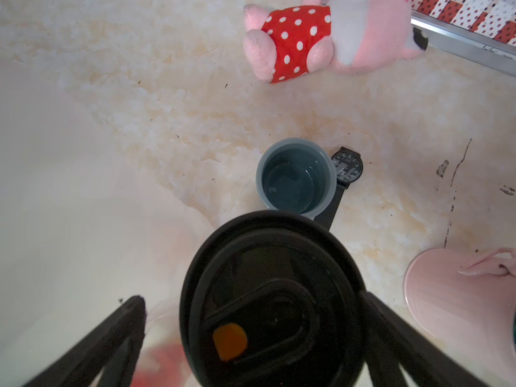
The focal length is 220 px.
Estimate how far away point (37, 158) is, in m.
0.311
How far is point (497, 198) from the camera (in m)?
0.261
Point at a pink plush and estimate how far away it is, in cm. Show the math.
Location: (350, 36)
Edges: (243, 45), (419, 31)
Span in the image = √((419 - 243)² + (45 - 31)²) = 177 px
Real span ≈ 19.2 cm
Distance from the camera = focal length · real span / span in the image = 220 · 19.2 / 177 = 23.9 cm
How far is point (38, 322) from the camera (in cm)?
27.9
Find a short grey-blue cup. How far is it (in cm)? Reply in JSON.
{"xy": [296, 176], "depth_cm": 26.8}
